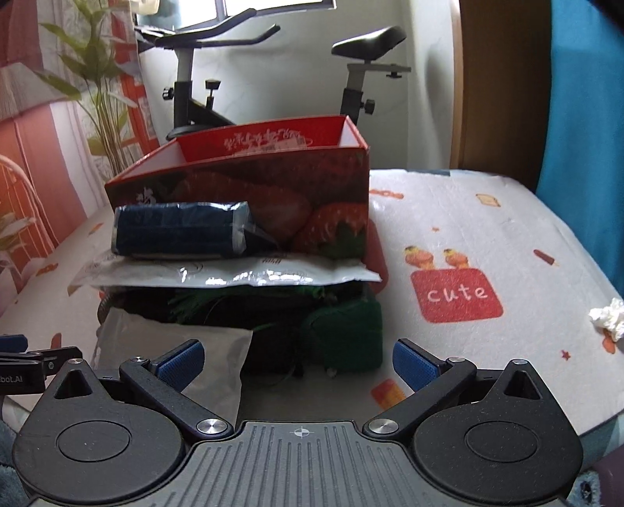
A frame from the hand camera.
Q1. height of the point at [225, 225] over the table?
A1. 99mm

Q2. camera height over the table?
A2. 206mm

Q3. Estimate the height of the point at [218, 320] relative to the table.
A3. 40mm

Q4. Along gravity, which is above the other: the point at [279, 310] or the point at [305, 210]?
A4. the point at [305, 210]

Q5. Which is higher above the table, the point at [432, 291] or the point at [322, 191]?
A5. the point at [322, 191]

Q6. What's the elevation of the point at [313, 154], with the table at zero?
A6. 126mm

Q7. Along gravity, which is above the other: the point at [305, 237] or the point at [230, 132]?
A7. the point at [230, 132]

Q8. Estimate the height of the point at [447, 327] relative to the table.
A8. 0mm

